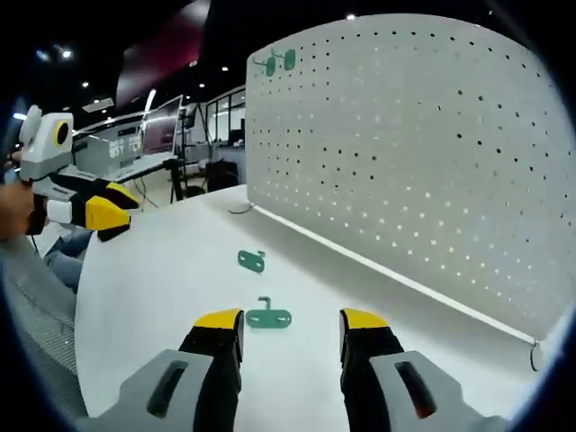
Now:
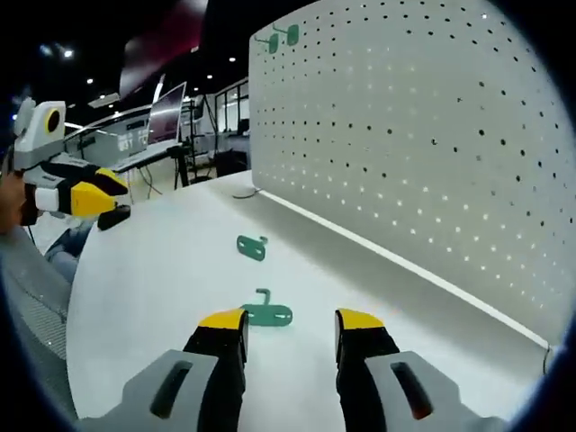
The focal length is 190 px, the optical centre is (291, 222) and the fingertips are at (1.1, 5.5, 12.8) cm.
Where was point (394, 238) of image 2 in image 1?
[389, 255]
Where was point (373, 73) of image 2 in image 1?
[366, 103]
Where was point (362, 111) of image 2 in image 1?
[354, 138]
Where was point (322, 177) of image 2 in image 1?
[315, 197]
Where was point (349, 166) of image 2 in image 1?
[342, 189]
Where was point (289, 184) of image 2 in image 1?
[282, 201]
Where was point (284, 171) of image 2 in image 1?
[278, 189]
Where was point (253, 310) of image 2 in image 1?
[257, 314]
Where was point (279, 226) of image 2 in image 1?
[275, 241]
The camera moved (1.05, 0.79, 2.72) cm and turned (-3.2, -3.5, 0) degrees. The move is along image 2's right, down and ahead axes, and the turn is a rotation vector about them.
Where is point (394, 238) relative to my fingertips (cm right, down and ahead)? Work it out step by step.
Match in image 1: (389, 255)
Lens distortion: too large to triangulate
Depth by eye ≈ 20.9 cm
Right of the camera ≈ 12.7 cm
Down from the camera ≈ 1.9 cm
Offset = (right, down, depth) − fingertips = (12.7, 1.9, 20.9) − (1.1, 5.5, 12.8) = (11.6, -3.6, 8.1) cm
Between the fingers? no
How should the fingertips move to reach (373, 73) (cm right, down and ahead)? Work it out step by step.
Match in image 1: (366, 103)
Lens distortion: too large to triangulate
Depth by eye ≈ 14.8 cm
Right of the camera ≈ 9.2 cm
Down from the camera ≈ -16.7 cm
Offset = (right, down, depth) − fingertips = (9.2, -16.7, 14.8) − (1.1, 5.5, 12.8) = (8.1, -22.2, 2.0) cm
Between the fingers? no
